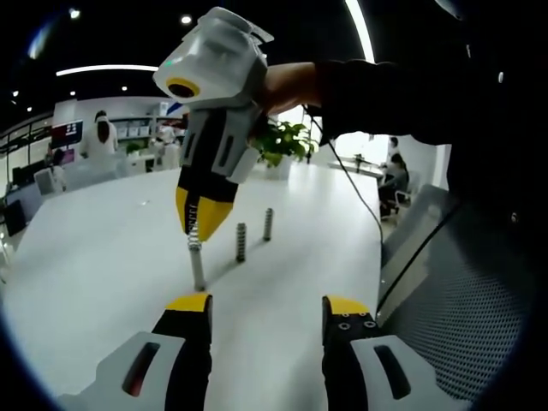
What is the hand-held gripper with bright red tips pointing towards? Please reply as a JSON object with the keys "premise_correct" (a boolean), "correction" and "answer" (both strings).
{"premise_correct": false, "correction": "The tips of the hand-held gripper are yellow, not red.", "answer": "It is pointing down towards the tabletop."}
Does the sprung pins at [241, 243] or the spring at [193, 236] sit farther from the camera?
The sprung pins.
Which sits further from the lens, the spot at [198, 271] or pixel [348, 241]?
Pixel [348, 241].
What depth would a depth sensor at the camera report for pixel [357, 271], in centimeters?
Approximately 25.6 centimetres.
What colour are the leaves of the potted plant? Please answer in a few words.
Green
Measured from the camera, is pixel [217, 100] farther than pixel [265, 321]?
No.
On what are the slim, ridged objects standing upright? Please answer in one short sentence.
They are standing on the table.
